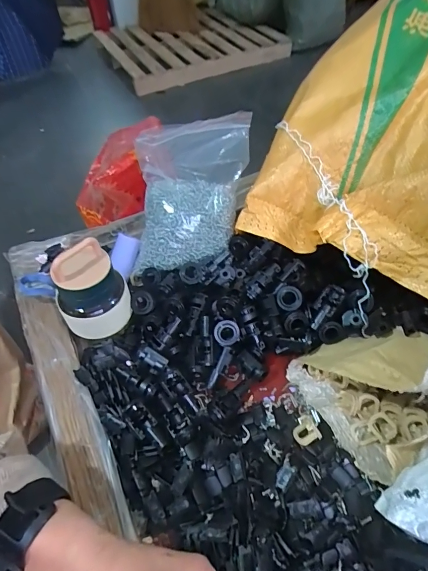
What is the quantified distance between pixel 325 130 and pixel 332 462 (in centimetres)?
36.0

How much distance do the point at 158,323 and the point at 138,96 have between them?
2.55 meters

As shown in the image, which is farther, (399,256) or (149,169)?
(149,169)

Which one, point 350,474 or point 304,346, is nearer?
point 350,474

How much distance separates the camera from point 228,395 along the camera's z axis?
1.272ft

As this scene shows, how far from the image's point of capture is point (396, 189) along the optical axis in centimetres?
37.8

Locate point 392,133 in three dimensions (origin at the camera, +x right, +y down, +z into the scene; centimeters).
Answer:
(21.2, -18.0, 43.2)

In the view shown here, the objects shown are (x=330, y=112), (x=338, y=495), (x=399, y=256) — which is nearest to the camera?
(x=338, y=495)

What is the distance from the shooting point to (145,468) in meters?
0.34

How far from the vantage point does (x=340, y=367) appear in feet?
1.14

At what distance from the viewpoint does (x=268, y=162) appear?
45.6cm

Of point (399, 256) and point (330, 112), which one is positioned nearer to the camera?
point (399, 256)

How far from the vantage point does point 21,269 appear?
1.636 ft

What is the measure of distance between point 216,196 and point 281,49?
8.308 feet

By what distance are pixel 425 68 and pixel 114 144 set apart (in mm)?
619

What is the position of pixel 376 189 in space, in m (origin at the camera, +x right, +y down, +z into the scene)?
(0.176, -0.104, 0.394)

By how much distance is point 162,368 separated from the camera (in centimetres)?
39.0

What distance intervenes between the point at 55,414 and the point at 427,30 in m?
0.59

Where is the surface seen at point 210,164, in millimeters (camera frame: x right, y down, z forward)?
(-5, -159, 476)

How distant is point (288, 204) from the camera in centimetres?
45.8

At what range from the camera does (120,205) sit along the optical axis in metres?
0.82

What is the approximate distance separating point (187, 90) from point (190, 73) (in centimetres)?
16.3

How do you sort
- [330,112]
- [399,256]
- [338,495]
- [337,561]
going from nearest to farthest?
[337,561], [338,495], [399,256], [330,112]
